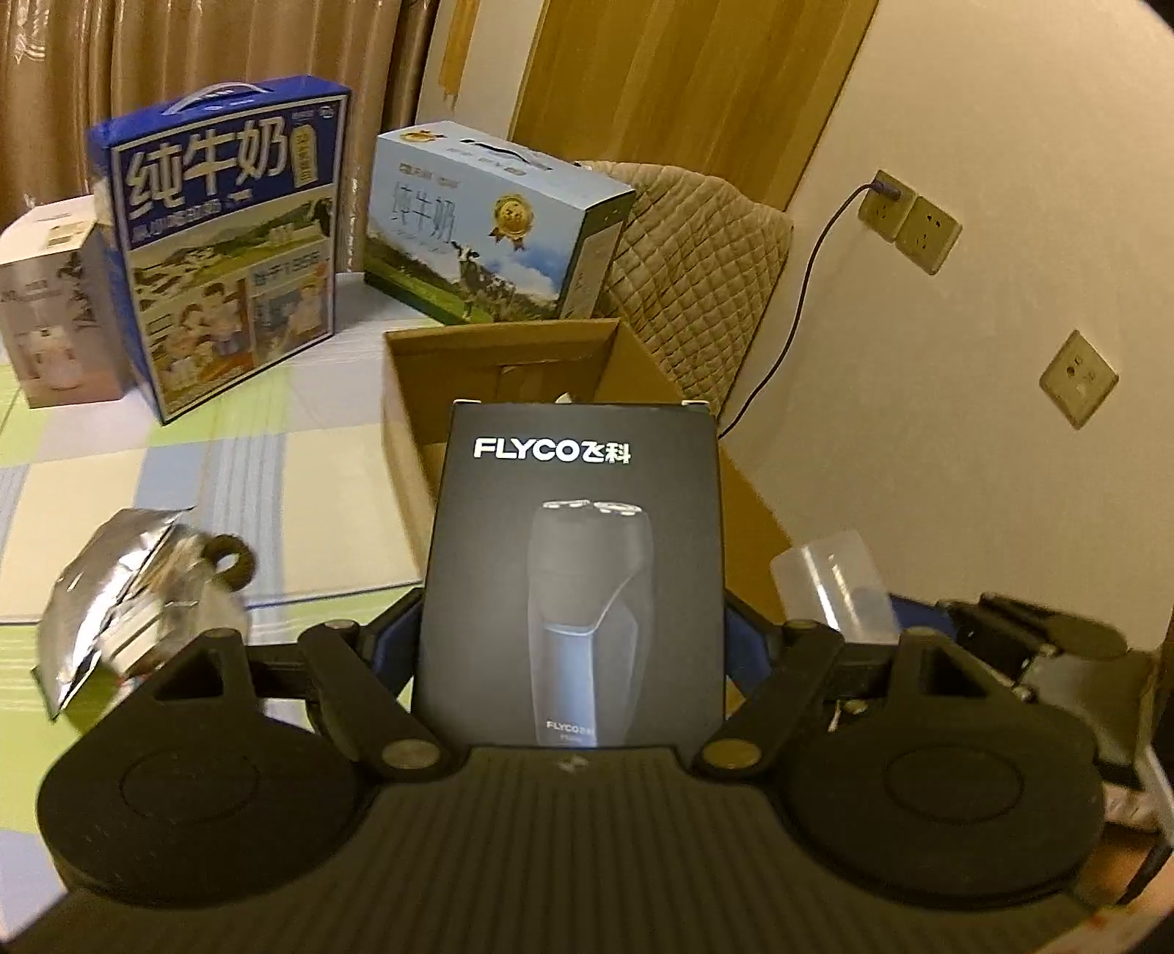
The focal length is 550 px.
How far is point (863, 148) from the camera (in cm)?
66.7
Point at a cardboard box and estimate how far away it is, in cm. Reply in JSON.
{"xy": [483, 227], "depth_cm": 52.8}
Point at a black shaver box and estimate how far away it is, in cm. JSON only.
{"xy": [572, 621], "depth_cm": 12.9}
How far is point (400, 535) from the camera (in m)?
0.433
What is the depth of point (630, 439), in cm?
15.0
